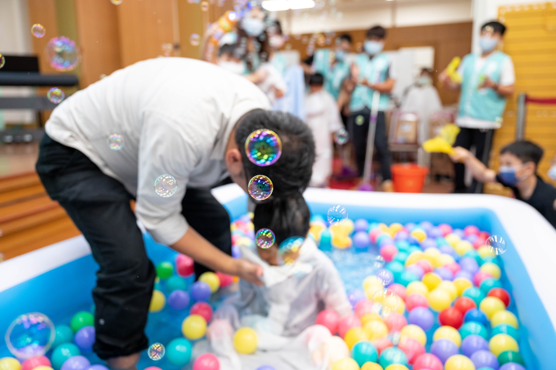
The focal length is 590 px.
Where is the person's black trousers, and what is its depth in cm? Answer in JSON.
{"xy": [119, 241], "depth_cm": 225.6}
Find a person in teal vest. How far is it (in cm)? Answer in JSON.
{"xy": [480, 98], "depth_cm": 451.7}
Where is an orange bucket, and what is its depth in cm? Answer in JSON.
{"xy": [408, 177], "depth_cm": 455.6}
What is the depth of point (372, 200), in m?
3.52
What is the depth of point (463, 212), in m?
3.39
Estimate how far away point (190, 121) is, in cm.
209.6
